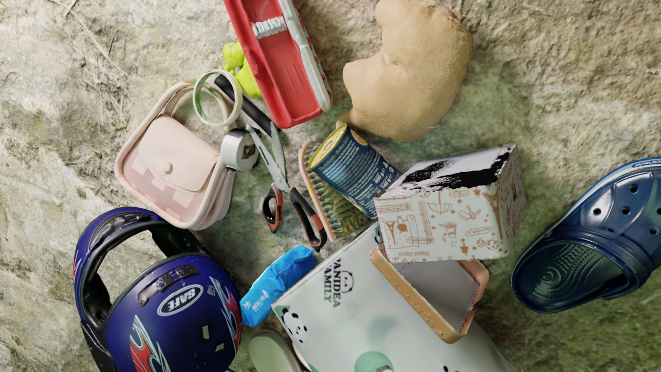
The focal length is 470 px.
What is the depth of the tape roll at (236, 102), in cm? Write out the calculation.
Edge pixels: (217, 69), (217, 127)
Actual span across the line of sight ≈ 8.8 cm
Span in pixels = 127 - 69 = 58 px
Distance = focal length * actual span / span in pixels = 470 * 8.8 / 58 = 71.3 cm
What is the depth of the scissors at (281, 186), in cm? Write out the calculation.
Edge pixels: (256, 130), (313, 248)
Actual span across the line of sight ≈ 19.7 cm
Span in pixels = sqrt((313 - 256)^2 + (248 - 130)^2) = 131 px
Distance = focal length * actual span / span in pixels = 470 * 19.7 / 131 = 70.7 cm
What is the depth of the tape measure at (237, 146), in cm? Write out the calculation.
Edge pixels: (240, 126), (240, 171)
Actual span across the line of sight ≈ 6.9 cm
Span in pixels = 171 - 126 = 45 px
Distance = focal length * actual span / span in pixels = 470 * 6.9 / 45 = 72.1 cm
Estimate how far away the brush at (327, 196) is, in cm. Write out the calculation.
Edge pixels: (299, 148), (353, 232)
Actual span across the line of sight ≈ 14.3 cm
Span in pixels = sqrt((353 - 299)^2 + (232 - 148)^2) = 100 px
Distance = focal length * actual span / span in pixels = 470 * 14.3 / 100 = 67.2 cm
